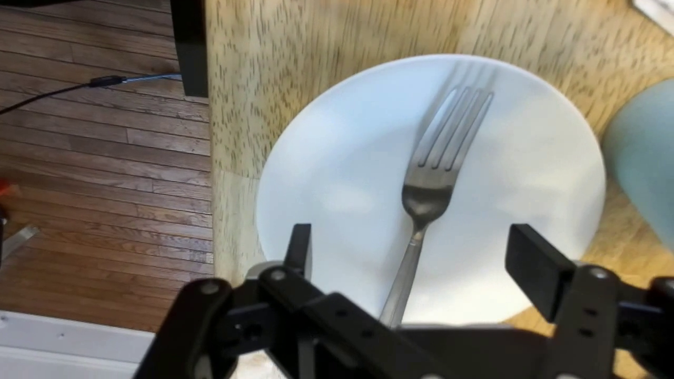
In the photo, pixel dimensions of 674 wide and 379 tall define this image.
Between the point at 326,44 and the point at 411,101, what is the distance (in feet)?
0.152

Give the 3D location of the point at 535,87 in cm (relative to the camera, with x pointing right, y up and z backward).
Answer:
(8.4, 4.5, -16.6)

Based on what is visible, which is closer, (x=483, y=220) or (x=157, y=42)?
(x=483, y=220)

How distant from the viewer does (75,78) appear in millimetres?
1156

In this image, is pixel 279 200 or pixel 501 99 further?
pixel 279 200

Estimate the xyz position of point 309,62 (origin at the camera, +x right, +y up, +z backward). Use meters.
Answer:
(-0.014, 0.059, -0.176)

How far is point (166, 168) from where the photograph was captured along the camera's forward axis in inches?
51.70

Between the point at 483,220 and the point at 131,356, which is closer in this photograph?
the point at 483,220

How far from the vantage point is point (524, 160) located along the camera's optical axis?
0.189m

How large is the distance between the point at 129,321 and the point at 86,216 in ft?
1.982

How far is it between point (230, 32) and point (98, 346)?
201.9 centimetres

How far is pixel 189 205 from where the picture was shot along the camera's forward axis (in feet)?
4.572

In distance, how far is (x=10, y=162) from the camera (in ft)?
4.319

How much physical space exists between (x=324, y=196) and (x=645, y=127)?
15.0 cm

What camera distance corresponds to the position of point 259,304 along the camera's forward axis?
11.2cm

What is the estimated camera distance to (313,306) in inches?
3.72

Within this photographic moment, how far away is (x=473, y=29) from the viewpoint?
164 mm

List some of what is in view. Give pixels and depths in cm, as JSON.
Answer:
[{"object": "metal fork", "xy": [429, 194], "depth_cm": 20.6}, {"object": "upright teal cup", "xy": [645, 152], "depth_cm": 16.3}, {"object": "white plate", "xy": [337, 157], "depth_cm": 19.9}]
